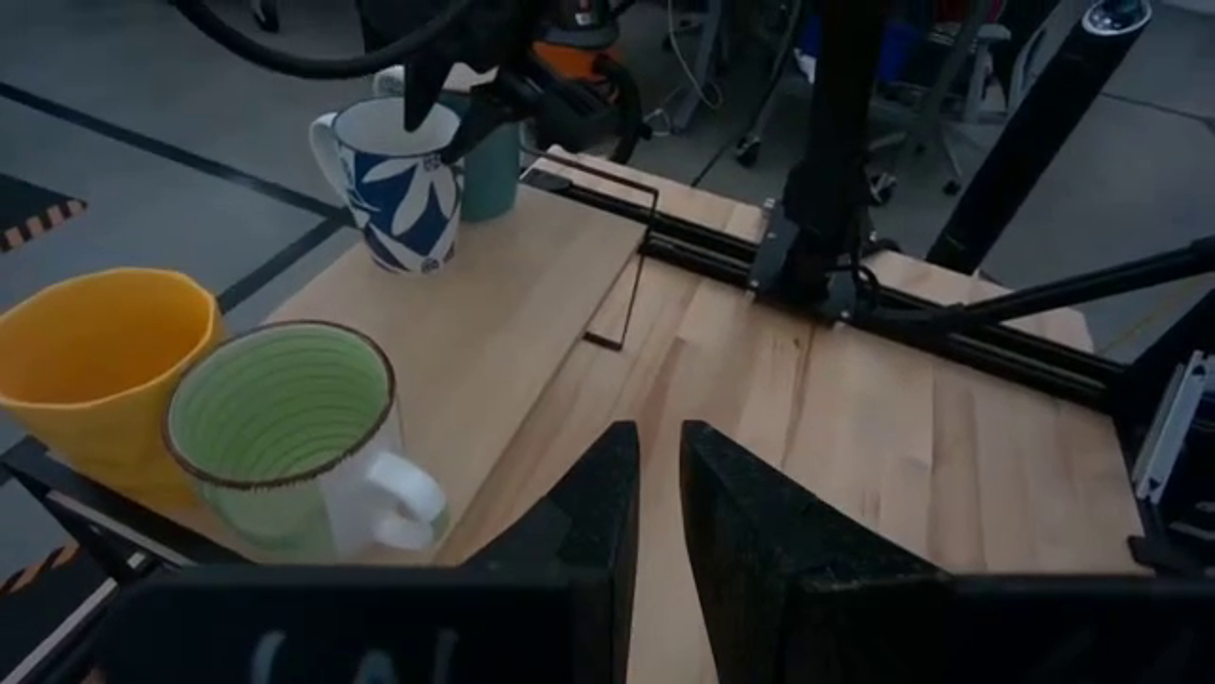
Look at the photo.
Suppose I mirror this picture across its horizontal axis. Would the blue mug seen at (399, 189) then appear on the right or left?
left

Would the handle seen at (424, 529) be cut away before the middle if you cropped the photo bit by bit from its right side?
no

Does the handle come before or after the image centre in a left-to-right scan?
before

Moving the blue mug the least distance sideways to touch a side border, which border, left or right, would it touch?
left

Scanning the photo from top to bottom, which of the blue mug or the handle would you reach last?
the handle

